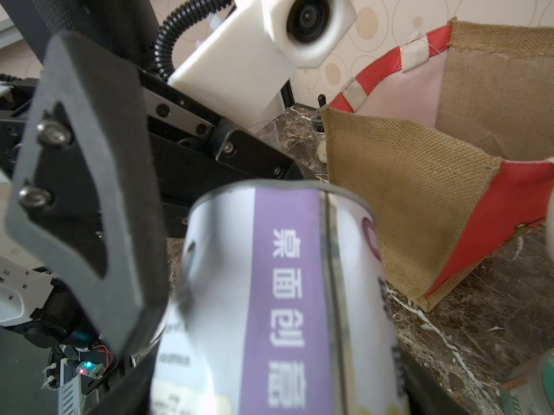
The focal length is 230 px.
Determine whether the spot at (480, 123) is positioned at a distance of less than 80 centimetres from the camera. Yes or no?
yes
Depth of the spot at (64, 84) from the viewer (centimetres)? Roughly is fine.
The spot at (64, 84) appears at a camera distance of 6 centimetres.
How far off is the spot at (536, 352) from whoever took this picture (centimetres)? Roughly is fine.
The camera is separated from the spot at (536, 352) by 27 centimetres.
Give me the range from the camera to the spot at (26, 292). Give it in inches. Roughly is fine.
Along the camera's viewing axis, the spot at (26, 292) is 13 inches out.
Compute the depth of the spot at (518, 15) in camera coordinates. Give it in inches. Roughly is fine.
Looking through the camera, the spot at (518, 15) is about 13 inches away.
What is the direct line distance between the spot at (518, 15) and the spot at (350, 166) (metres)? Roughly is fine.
The direct distance between the spot at (518, 15) and the spot at (350, 166) works out to 0.33 metres.
